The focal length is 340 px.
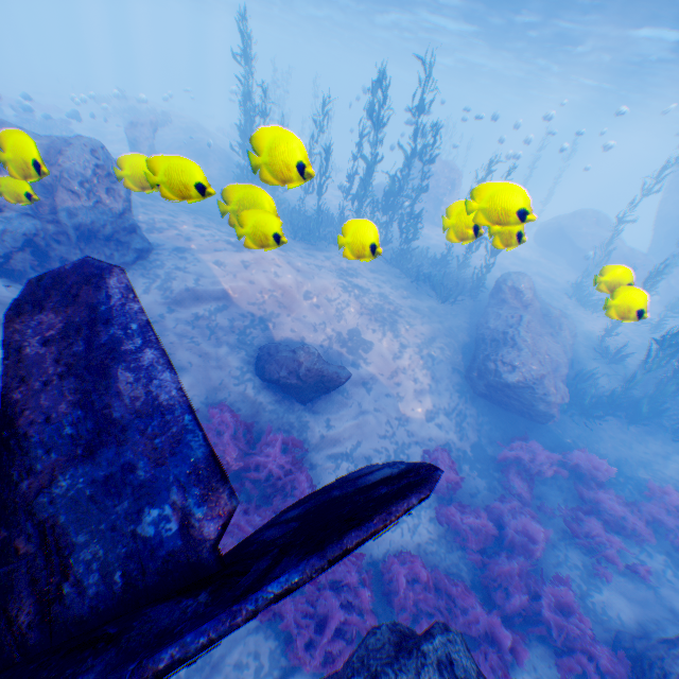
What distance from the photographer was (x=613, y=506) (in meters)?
9.45

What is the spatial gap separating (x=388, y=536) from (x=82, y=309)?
320 inches

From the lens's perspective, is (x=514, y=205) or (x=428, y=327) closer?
(x=514, y=205)

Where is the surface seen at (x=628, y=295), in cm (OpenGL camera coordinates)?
(367, 56, -430)

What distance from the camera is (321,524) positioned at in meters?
2.18

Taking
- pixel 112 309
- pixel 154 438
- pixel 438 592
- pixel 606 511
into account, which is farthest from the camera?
pixel 606 511

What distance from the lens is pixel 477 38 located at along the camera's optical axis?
27.4 metres

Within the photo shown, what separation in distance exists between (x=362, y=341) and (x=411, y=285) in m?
5.26

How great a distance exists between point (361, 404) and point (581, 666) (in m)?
6.92

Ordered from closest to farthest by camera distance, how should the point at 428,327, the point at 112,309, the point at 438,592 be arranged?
the point at 112,309 → the point at 438,592 → the point at 428,327

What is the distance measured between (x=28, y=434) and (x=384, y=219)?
81.3ft

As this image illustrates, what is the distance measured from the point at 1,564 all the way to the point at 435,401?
10.8 meters

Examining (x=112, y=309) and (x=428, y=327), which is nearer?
(x=112, y=309)

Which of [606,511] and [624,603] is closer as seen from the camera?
[624,603]

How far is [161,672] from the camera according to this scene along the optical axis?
4.89 feet

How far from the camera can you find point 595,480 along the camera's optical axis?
10203 millimetres

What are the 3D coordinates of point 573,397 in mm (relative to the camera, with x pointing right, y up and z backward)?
(9082, -2245, -13180)

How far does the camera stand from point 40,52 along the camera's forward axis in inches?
3034

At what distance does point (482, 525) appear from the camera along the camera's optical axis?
8.96 m

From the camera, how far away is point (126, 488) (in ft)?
7.17

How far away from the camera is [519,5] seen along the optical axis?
19.2 meters

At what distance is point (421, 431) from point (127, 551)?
9.59 m

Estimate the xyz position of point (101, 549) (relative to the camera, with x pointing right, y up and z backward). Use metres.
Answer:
(-1.47, -1.29, -2.09)
